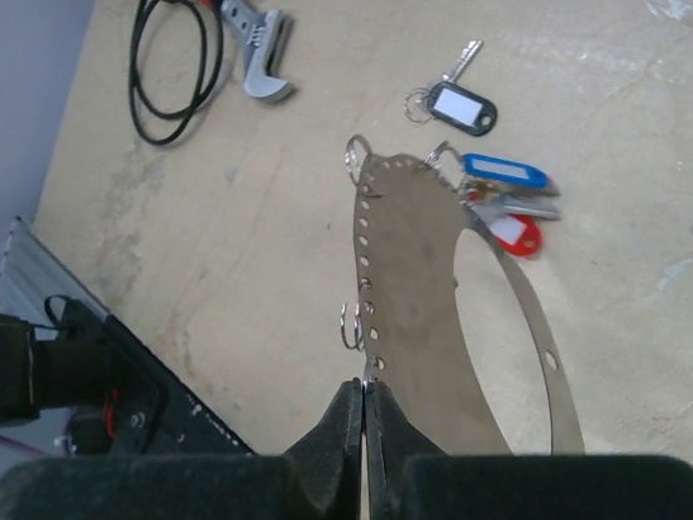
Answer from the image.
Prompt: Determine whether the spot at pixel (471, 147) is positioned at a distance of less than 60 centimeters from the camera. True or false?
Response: True.

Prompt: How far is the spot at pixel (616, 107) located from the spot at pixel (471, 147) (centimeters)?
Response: 8.1 centimeters.

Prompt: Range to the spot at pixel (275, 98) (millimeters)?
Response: 429 millimeters.

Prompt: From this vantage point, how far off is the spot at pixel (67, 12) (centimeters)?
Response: 65.2 centimeters.

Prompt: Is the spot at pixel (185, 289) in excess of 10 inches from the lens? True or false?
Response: True.

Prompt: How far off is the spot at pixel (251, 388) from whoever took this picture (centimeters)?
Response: 42.5 centimeters.

